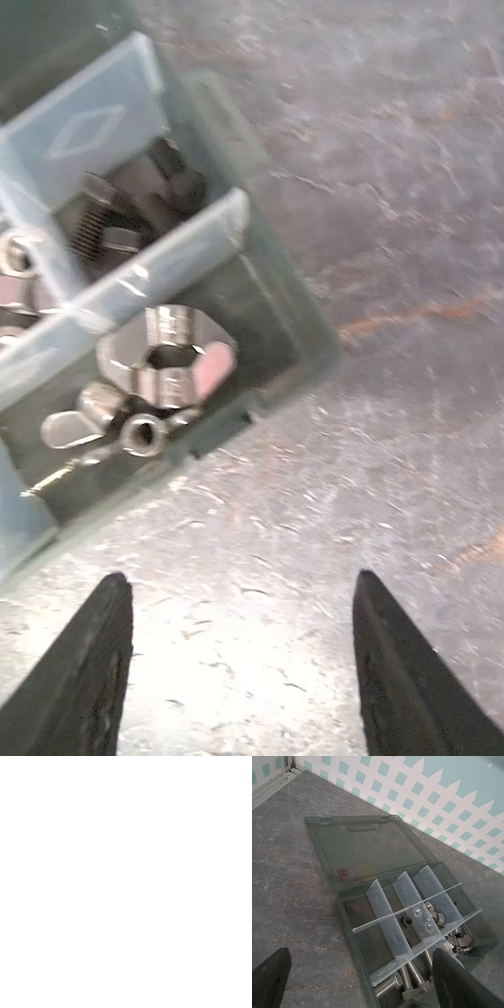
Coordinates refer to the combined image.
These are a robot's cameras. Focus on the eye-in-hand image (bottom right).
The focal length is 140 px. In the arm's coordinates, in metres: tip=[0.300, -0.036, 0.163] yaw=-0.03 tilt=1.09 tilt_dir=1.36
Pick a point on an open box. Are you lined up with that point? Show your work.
Open box: pixel (339, 898)
Going straight down, the gripper lands at: (324, 970)
Offset right in the picture ≈ 0.005 m
Offset up in the picture ≈ 0.088 m
Picture right, in the arm's axes = (cos(yaw), sin(yaw)) = (cos(-0.03), sin(-0.03)) = (1.000, -0.030)
Picture up, in the arm's axes = (-sin(yaw), cos(yaw)) = (0.030, 1.000)
Move = offset right × picture right + offset up × picture up = 0.005 × (1.000, -0.030) + 0.088 × (0.030, 1.000) = (0.008, 0.088) m
Goal = tip + move = (0.300, -0.036) + (0.008, 0.088) = (0.308, 0.052) m
Length of the move = √(0.008² + 0.088²) = 0.088 m
Lined up (within 0.02 m)? 0.088 ≥ 0.02, so no
